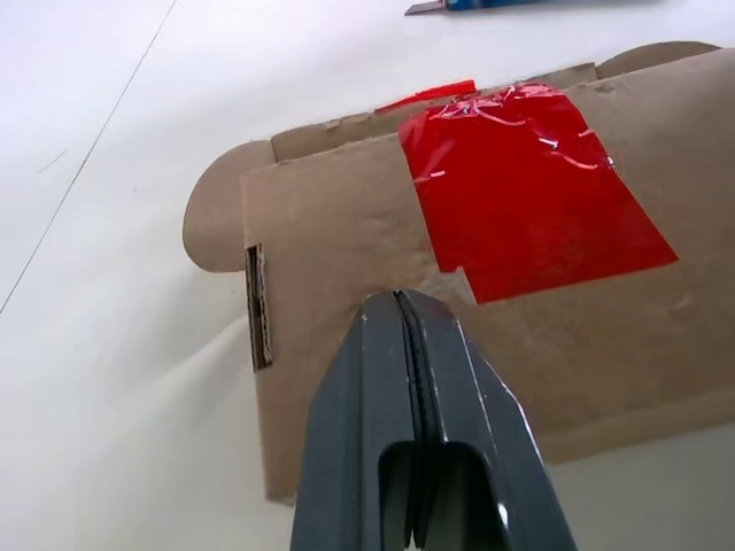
Range to the red tape near (527, 183) (centimeters)?

11.6

the camera and the spot at (678, 315) more than 7 cm apart?

yes

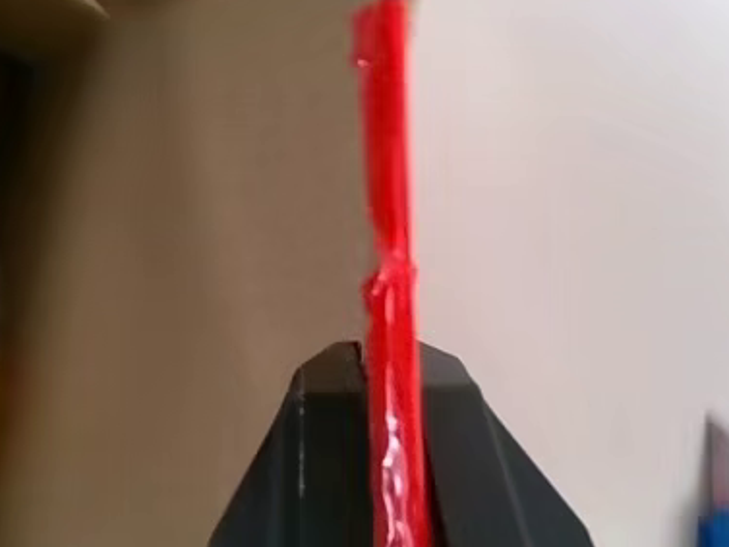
Range to the red tape near (385, 279) (centimeters)?

6.6

the camera and the spot at (304, 470) more than 3 cm apart?

yes

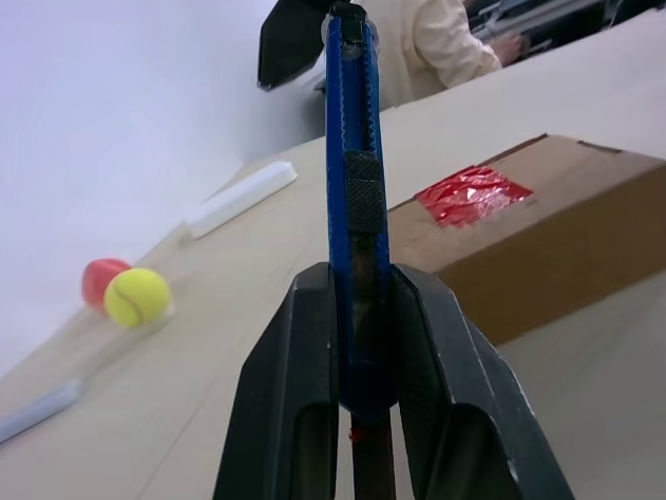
Range to the spot at (328, 288) (centimeters)?

7.7

the camera and the spot at (640, 257) more than 9.5 cm apart?

yes

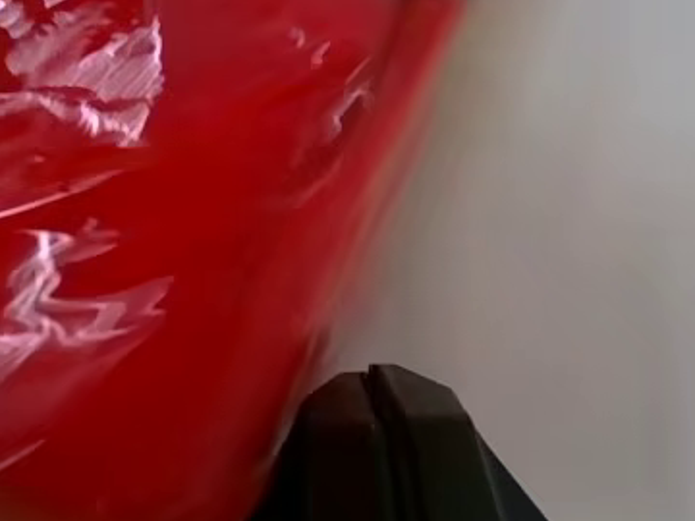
Range to the red tape near (16, 217) (centimeters)?

9.0

the camera and the spot at (390, 367) more than 10 cm apart?

no

